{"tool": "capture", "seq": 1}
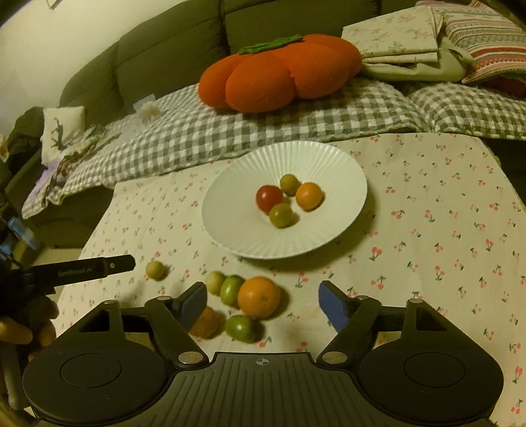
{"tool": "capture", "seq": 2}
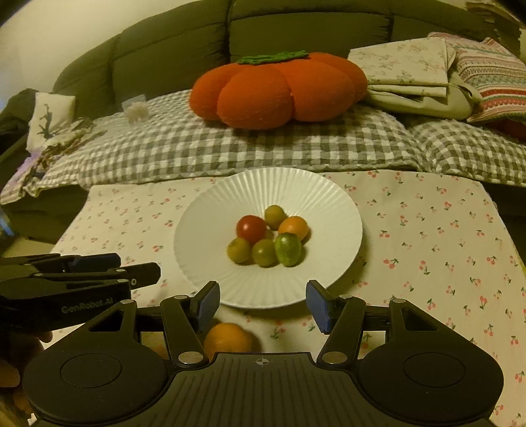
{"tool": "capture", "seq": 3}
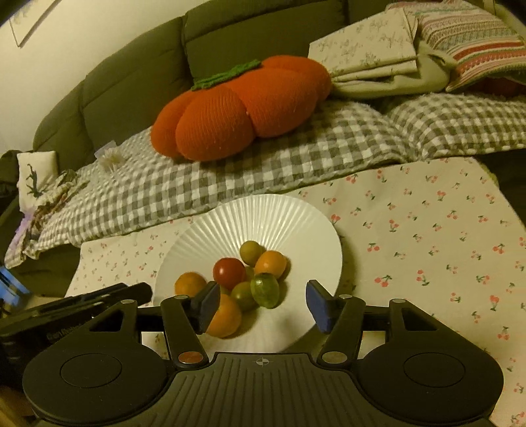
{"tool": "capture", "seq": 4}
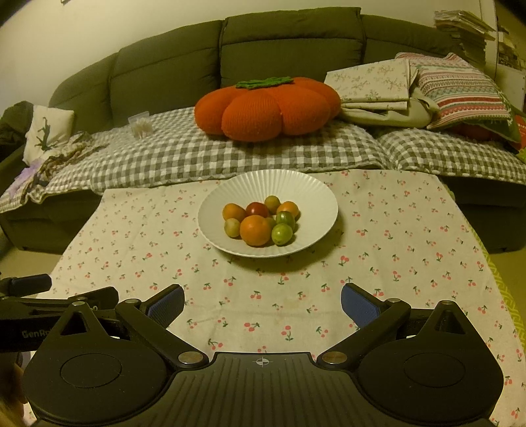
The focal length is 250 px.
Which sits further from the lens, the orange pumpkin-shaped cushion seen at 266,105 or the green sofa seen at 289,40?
The green sofa is more distant.
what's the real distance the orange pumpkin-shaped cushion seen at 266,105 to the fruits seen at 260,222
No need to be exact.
My estimate is 278 millimetres.
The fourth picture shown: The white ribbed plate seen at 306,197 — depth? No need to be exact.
I'd say 400 millimetres.
